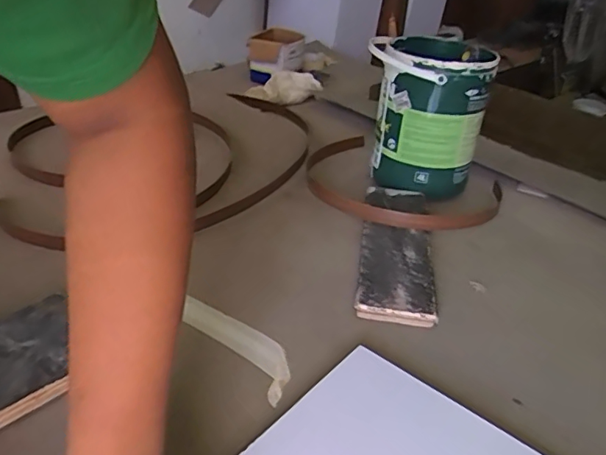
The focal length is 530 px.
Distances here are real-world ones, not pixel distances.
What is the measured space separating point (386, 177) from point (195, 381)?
1.526ft

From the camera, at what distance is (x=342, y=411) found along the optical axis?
0.539m

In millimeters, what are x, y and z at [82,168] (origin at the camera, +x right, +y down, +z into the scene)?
(-139, -37, 338)

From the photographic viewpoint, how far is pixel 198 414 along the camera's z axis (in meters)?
0.524

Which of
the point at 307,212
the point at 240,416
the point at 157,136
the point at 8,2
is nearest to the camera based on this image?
the point at 8,2

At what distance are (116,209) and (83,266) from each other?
4.3cm

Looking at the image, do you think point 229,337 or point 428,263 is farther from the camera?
point 428,263

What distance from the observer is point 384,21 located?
1995 mm

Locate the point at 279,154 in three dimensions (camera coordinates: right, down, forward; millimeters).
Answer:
(-45, -138, 1002)

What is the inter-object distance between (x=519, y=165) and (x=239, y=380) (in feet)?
2.477

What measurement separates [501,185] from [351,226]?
32.6cm

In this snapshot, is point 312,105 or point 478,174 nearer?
point 478,174

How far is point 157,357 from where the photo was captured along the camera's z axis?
34.0 centimetres

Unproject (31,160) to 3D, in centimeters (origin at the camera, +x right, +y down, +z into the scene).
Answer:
(-41.5, -10.3, 82.2)

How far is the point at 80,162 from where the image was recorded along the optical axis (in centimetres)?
33.8

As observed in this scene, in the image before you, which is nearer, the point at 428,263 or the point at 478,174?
the point at 428,263

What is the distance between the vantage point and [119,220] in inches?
13.27

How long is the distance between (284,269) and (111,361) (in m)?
0.359

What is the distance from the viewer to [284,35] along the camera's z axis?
1.364 meters

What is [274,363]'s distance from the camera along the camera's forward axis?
53.0 centimetres

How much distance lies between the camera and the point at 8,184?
0.818m

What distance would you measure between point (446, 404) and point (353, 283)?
19.2cm

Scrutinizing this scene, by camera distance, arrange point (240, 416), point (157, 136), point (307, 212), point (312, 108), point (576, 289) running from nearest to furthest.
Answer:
point (157, 136) < point (240, 416) < point (576, 289) < point (307, 212) < point (312, 108)
